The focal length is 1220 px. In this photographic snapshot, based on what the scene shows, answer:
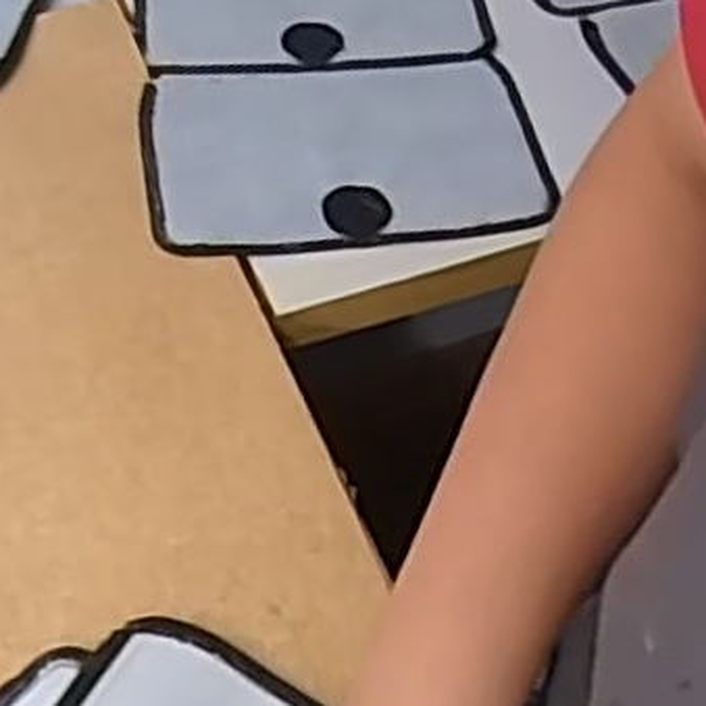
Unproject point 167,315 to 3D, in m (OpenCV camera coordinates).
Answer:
(-0.095, -0.019, 0.625)

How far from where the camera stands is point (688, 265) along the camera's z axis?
0.375m

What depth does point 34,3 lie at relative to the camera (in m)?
0.749

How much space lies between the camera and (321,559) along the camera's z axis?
56.0cm

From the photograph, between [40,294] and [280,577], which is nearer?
[280,577]

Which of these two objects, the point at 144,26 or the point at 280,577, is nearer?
the point at 280,577

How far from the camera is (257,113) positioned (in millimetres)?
710

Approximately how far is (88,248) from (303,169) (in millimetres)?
129

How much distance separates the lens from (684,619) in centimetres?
25.6

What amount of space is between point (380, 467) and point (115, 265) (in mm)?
206

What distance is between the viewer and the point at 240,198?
669 millimetres

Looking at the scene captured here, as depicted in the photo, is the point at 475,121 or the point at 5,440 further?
the point at 475,121

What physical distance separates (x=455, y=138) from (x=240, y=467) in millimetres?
239

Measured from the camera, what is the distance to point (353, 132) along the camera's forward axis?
70.2cm

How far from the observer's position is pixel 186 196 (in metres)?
0.667

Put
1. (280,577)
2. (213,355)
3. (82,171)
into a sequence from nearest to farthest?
(280,577)
(213,355)
(82,171)

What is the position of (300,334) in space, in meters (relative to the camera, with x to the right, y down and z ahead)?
(-0.028, -0.010, 0.651)

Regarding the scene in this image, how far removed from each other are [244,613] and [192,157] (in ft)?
0.870

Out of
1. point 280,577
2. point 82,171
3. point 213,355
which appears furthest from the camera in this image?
point 82,171

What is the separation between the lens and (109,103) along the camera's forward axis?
2.306 feet

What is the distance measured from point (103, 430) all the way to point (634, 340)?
0.293 meters

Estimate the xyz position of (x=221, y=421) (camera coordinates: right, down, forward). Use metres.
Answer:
(-0.063, 0.033, 0.592)

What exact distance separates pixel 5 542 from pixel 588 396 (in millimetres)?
294
